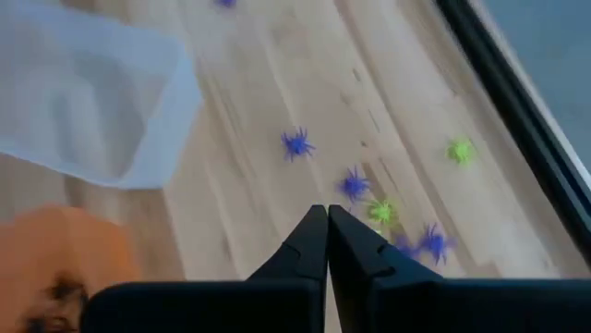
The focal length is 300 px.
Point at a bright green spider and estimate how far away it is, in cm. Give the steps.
Pixel: (460, 149)
Edges: (446, 151), (474, 151)
Apparent size = 474 - 446 = 28 px
Physical size: about 2.5 cm
Distance = focal length * physical size / apparent size = 300 * 2.5 / 28 = 26.8 cm
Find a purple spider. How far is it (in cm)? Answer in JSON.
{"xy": [298, 147], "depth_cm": 27.6}
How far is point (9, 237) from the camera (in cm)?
20.1
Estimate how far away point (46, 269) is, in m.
0.259
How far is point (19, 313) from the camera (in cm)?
25.2
